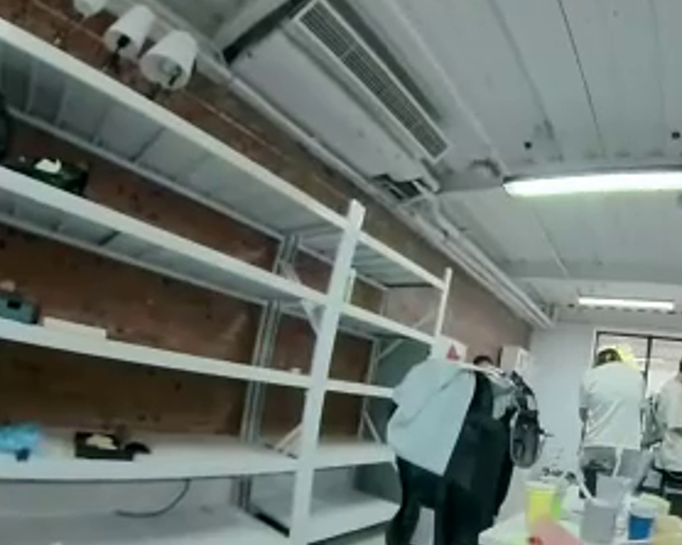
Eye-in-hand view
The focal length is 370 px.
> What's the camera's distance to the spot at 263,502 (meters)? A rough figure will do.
2.2 metres
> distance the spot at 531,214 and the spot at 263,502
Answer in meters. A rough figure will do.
3.2 metres
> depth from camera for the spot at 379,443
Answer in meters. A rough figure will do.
2.7 metres
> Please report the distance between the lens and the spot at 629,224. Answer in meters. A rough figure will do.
2.7 metres
